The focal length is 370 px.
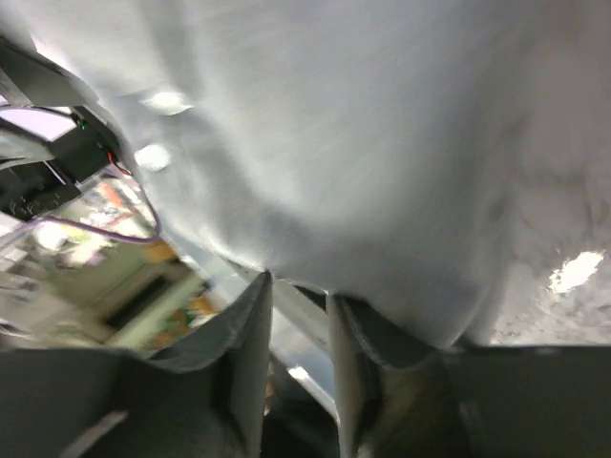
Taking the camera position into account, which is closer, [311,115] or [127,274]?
[311,115]

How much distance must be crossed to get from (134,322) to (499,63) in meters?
5.31

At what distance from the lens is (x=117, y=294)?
4775mm

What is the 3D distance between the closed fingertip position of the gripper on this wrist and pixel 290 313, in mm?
217

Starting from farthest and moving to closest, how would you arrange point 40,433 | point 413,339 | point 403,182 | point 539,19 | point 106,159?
point 106,159 > point 403,182 > point 413,339 > point 539,19 > point 40,433

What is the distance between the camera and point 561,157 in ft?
0.23

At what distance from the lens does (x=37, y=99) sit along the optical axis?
244 mm

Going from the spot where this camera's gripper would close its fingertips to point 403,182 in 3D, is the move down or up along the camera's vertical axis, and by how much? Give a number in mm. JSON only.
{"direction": "up", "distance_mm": 34}

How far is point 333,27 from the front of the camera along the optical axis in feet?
0.31

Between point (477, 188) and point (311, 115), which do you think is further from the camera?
point (311, 115)

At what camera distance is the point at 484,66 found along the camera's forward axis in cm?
7.3

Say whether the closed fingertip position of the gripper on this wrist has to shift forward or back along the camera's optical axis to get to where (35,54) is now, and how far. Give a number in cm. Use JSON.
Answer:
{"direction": "forward", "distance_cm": 6.9}

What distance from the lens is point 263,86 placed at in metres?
0.13

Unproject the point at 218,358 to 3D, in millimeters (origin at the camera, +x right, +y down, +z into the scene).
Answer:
(-15, 23, 66)

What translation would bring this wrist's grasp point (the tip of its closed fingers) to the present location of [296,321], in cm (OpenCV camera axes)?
(-0.5, 6.8, 21.2)

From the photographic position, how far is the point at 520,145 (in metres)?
0.08

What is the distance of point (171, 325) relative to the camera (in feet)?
15.80

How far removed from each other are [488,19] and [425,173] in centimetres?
3.8

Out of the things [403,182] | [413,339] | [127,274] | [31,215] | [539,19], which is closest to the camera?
[539,19]

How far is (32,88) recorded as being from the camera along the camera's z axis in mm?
236

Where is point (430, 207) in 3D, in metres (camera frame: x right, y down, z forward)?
(0.034, -0.006, 0.102)

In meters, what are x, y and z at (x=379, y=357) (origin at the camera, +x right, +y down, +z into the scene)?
(0.014, 0.023, 0.068)

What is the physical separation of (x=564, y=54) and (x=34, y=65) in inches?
10.55

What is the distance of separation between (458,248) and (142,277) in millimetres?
5342

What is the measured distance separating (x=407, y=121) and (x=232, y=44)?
0.229 ft

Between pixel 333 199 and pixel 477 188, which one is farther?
pixel 333 199

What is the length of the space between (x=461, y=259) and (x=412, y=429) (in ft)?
0.22
